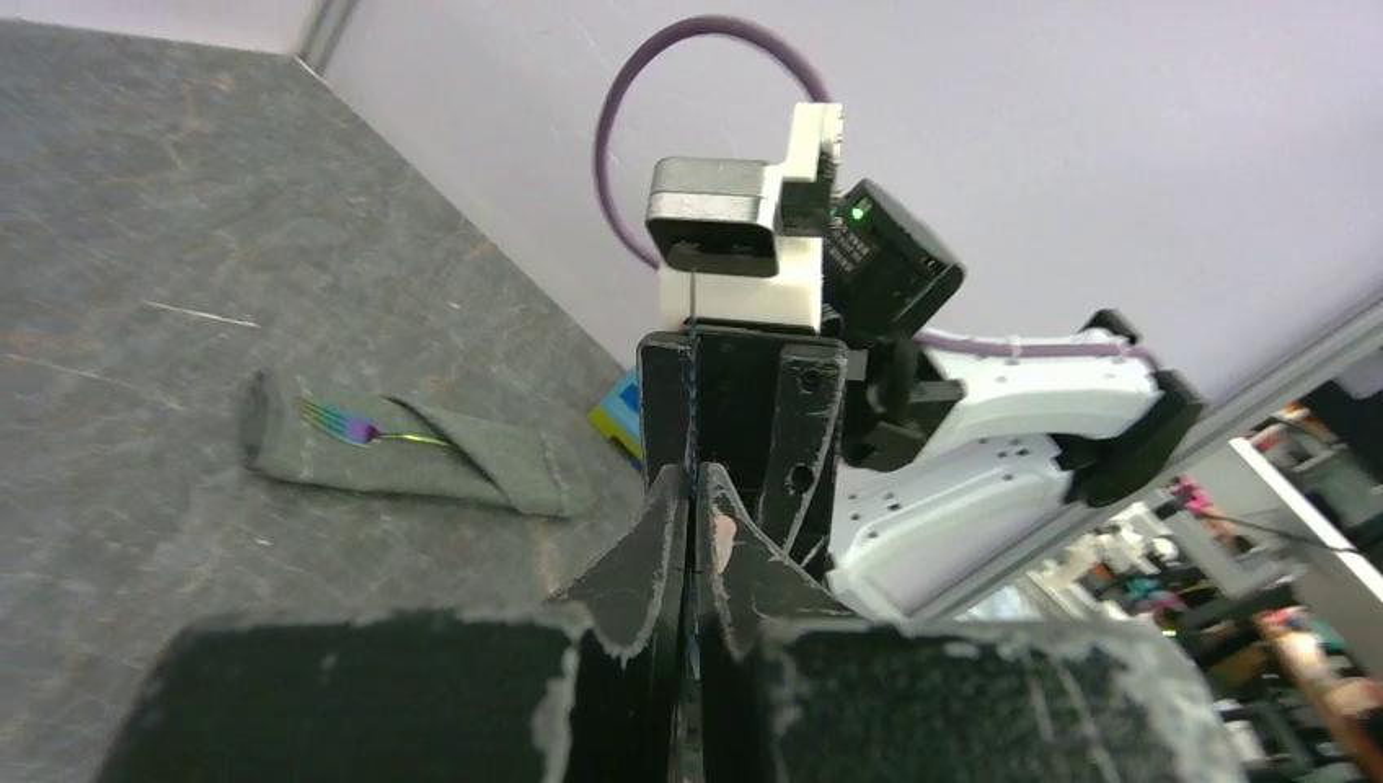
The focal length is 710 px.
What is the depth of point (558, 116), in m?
0.802
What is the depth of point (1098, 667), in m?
0.032
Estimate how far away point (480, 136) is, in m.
0.834
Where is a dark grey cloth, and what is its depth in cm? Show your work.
Location: (506, 468)
Endpoints: (242, 416), (590, 496)
Size in the image = sqrt((590 - 242)**2 + (496 - 416)**2) = 357 px
Real size ~ 25.7 cm
Distance from the camera = focal length * real size / size in the image = 710 * 25.7 / 357 = 51.1 cm
